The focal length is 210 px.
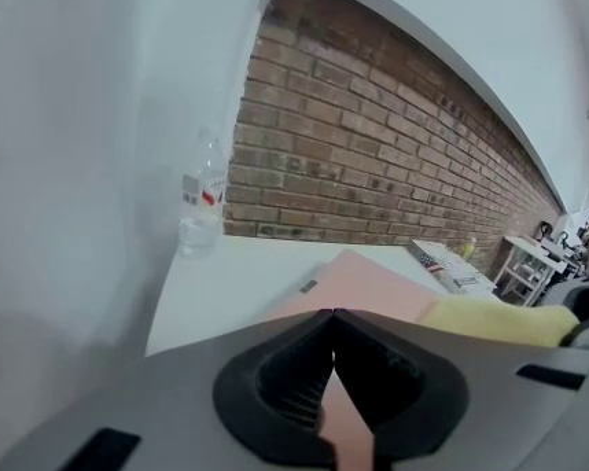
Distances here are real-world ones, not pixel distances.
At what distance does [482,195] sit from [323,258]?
3.966 ft

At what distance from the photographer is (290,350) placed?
2.84 inches

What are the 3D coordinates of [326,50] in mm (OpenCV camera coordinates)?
(71, -524, 449)

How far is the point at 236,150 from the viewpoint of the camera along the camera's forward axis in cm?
55.2

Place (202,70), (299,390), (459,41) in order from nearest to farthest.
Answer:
(299,390) < (202,70) < (459,41)

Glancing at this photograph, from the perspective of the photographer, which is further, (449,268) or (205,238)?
(449,268)

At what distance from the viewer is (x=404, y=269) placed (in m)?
0.497

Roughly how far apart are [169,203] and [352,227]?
61.8 cm

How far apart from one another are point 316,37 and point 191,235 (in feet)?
1.953

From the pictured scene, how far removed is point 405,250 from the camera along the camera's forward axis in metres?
0.602

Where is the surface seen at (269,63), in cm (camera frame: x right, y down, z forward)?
(-8.2, -45.1, 44.8)

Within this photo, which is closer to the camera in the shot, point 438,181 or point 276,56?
point 276,56

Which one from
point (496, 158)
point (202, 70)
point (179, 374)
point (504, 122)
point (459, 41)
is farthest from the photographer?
point (496, 158)

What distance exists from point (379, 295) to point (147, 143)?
47.5cm

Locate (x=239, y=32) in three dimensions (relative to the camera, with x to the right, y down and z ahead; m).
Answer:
(-0.112, -0.346, 0.263)

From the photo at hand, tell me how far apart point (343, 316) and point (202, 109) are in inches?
15.33

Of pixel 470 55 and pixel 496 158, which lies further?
pixel 496 158

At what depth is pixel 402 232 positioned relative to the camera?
88.1 centimetres

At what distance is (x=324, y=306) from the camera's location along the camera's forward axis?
25.6cm

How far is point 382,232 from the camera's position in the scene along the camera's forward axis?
2.774 ft

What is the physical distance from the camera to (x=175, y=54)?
0.258 meters

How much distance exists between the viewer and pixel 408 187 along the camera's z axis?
76.0 cm

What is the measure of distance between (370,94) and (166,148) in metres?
0.591
